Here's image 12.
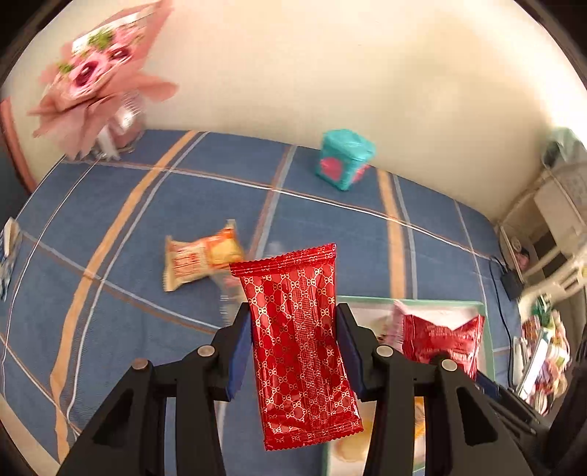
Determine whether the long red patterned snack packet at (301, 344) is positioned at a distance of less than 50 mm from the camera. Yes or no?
no
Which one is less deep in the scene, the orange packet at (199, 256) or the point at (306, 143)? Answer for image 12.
the orange packet at (199, 256)
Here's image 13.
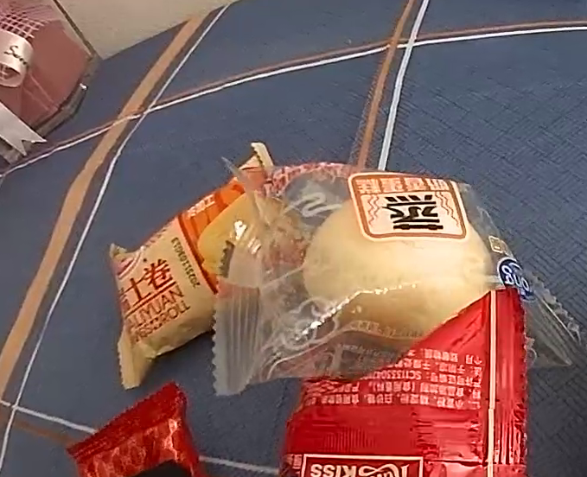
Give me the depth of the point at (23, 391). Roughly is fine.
270 mm
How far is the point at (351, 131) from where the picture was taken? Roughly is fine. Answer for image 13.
250 mm
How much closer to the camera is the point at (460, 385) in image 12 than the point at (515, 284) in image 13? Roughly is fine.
71 mm
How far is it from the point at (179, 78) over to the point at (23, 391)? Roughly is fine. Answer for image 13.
245 mm
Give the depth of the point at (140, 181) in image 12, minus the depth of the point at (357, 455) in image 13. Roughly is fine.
202 mm
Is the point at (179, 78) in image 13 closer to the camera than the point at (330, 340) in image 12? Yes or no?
no
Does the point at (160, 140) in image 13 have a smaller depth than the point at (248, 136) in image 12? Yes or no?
yes
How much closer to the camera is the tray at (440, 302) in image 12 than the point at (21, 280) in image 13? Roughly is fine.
87 mm
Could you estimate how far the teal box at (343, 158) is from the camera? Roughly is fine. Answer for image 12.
323 mm
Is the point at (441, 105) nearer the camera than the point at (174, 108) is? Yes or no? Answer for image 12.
yes
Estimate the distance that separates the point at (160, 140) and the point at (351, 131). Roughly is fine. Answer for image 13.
146 mm
